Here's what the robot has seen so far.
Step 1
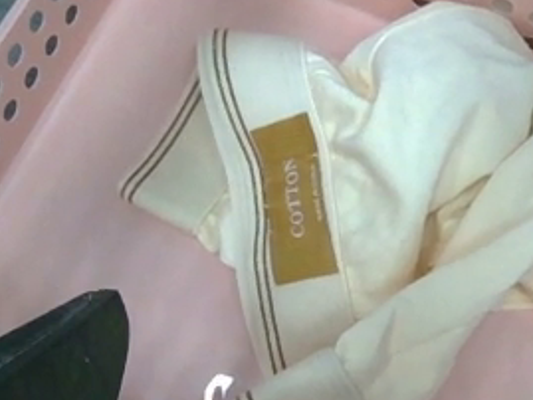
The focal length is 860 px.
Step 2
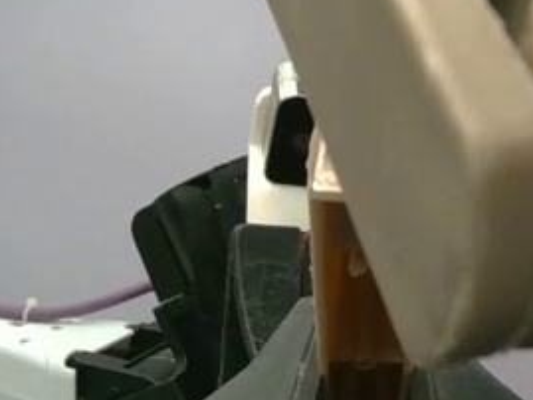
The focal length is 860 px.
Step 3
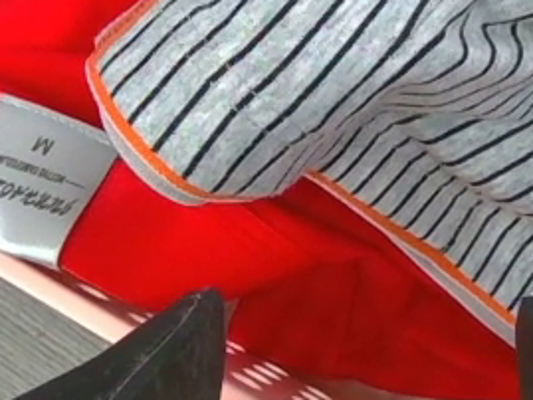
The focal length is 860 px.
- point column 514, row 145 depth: 18.5 cm
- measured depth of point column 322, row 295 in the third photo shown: 23.4 cm
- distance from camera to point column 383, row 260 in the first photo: 27.3 cm
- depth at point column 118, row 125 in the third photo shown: 15.7 cm
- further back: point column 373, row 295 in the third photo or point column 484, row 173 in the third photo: Point column 373, row 295 in the third photo
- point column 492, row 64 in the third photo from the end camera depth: 27.7 cm
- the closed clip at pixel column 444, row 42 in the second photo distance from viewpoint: 5.5 cm
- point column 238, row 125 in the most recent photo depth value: 15.2 cm
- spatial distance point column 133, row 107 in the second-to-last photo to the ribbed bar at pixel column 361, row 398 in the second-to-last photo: 66.4 cm
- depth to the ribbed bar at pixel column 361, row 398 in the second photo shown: 10.6 cm
